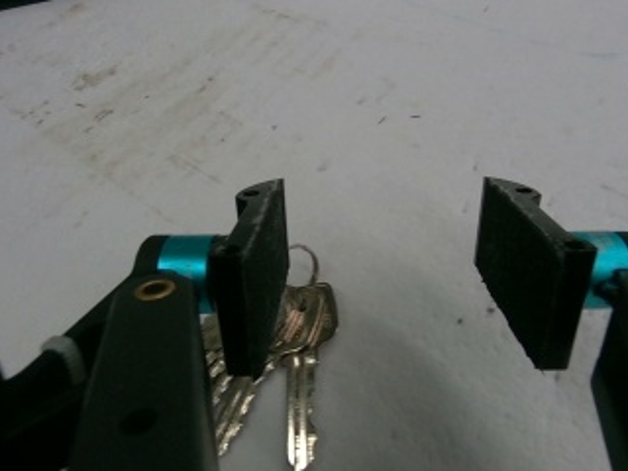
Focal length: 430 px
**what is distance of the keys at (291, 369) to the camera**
12.2 cm

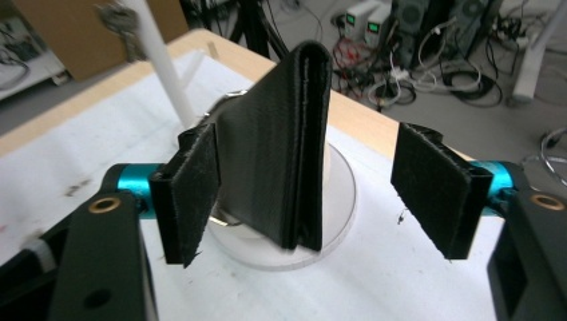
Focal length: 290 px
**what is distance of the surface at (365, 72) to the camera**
145.0 cm

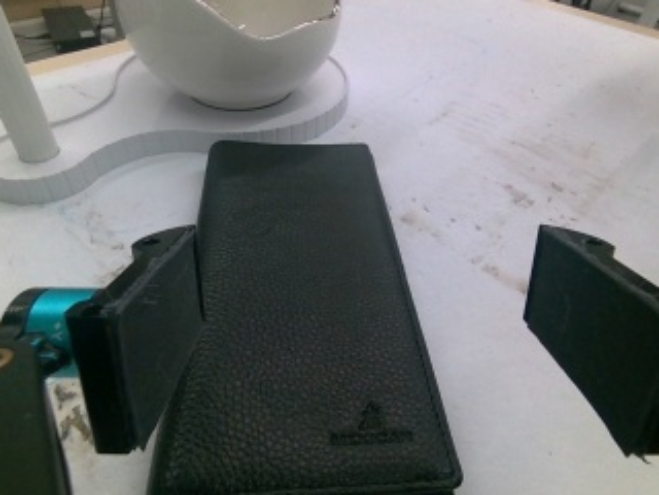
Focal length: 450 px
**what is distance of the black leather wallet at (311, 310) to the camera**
17.8 cm

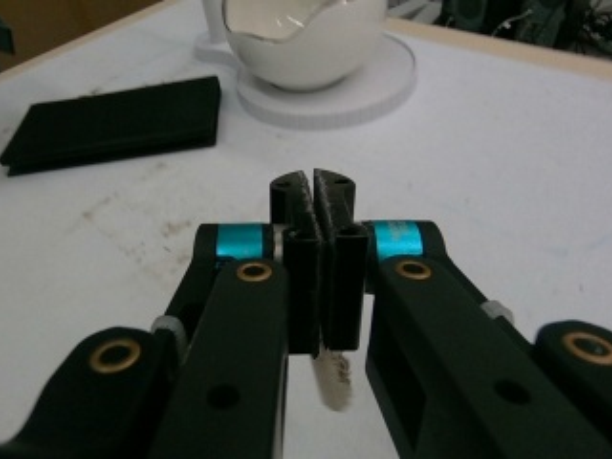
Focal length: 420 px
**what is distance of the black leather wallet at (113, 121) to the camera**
35.2 cm

